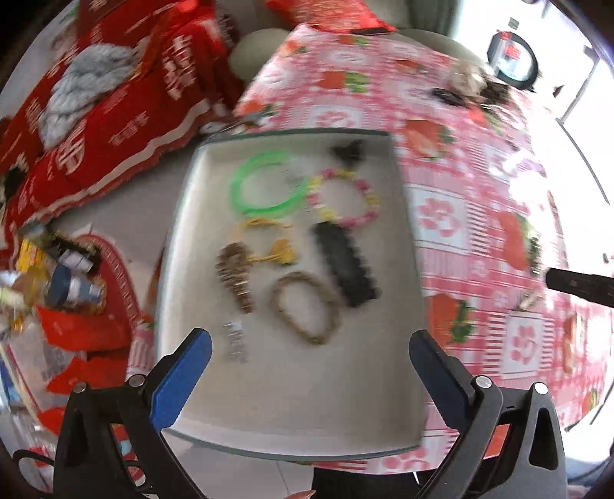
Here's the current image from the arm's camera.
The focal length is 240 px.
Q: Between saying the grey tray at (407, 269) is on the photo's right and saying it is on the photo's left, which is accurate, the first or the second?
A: the first
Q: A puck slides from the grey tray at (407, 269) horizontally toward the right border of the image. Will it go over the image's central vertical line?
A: no
